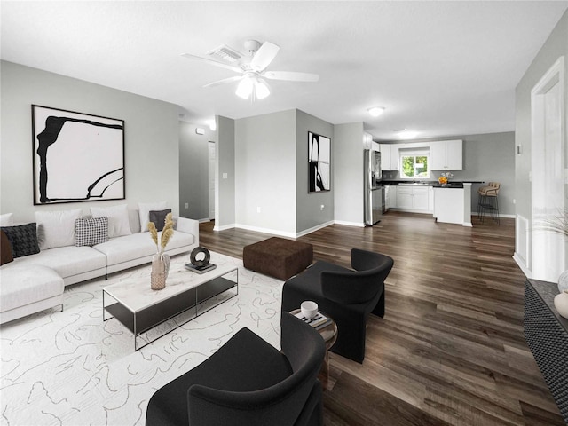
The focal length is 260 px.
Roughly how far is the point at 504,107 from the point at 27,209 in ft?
27.3

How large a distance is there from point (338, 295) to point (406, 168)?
952cm

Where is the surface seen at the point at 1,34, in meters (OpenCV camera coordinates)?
(-2.80, -1.77, 2.61)

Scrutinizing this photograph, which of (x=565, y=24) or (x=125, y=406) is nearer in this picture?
(x=125, y=406)

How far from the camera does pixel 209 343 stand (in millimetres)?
2059

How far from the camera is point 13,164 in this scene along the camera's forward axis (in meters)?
3.21

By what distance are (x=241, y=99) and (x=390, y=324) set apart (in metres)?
4.34

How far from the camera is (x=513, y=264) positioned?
3768mm

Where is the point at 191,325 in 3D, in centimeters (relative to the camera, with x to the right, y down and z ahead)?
(-81, 98, 229)

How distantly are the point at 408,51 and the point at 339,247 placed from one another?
10.1 ft

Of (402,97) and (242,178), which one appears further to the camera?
(242,178)

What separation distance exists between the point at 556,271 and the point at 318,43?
3388 millimetres

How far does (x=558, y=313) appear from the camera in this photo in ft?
5.01

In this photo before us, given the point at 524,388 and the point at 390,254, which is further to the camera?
the point at 390,254

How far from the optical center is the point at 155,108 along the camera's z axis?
15.2 feet

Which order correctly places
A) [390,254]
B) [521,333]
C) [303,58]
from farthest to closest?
[390,254], [303,58], [521,333]

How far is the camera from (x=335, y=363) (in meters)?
1.83

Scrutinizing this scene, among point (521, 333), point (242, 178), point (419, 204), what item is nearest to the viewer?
point (521, 333)

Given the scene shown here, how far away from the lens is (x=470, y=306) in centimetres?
260

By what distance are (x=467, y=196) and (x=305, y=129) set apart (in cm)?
459

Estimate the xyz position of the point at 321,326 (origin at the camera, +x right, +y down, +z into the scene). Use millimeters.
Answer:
(217, 651, 1511)

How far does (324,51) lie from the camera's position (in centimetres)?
298

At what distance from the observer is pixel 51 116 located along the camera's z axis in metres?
3.45
